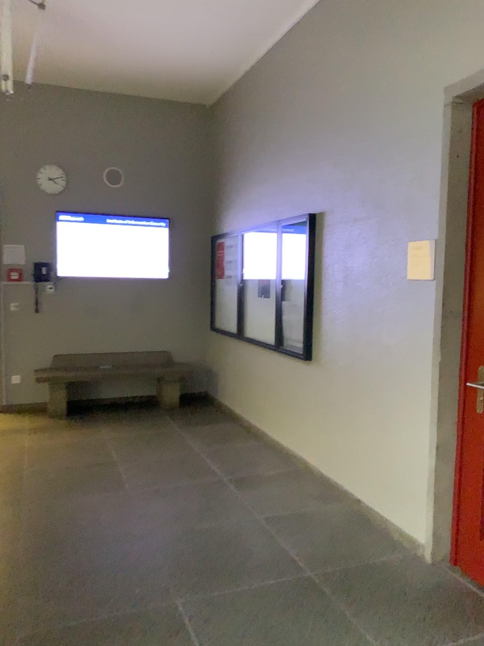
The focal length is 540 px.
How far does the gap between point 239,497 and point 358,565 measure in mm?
1051

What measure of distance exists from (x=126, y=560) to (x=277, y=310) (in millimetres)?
2420

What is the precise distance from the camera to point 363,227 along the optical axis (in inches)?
135

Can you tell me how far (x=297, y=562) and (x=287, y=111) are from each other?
340cm

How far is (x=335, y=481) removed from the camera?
3.76 metres

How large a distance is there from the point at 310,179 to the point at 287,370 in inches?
61.8

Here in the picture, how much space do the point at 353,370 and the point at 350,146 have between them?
148cm

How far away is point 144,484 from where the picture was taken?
3834 mm

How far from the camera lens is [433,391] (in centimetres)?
277

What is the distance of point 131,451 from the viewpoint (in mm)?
4516

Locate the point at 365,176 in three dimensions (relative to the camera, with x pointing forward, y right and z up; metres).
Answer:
(3.39, 0.79, 0.88)

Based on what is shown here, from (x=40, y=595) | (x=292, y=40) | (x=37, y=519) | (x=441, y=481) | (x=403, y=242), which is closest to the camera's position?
(x=40, y=595)

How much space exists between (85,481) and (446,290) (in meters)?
2.77

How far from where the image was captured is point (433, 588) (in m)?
2.62

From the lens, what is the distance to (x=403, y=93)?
3.02m

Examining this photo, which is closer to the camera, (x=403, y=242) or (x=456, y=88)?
(x=456, y=88)

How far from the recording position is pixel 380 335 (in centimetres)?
325

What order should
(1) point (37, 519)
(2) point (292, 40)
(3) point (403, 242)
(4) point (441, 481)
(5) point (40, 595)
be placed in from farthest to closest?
(2) point (292, 40) → (1) point (37, 519) → (3) point (403, 242) → (4) point (441, 481) → (5) point (40, 595)

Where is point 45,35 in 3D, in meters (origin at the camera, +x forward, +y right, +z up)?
(3.97, -1.45, 2.07)

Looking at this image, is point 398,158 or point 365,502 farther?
point 365,502

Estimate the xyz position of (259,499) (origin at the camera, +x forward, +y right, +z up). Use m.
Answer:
(3.61, 0.13, -1.24)

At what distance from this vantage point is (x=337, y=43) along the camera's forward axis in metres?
3.70
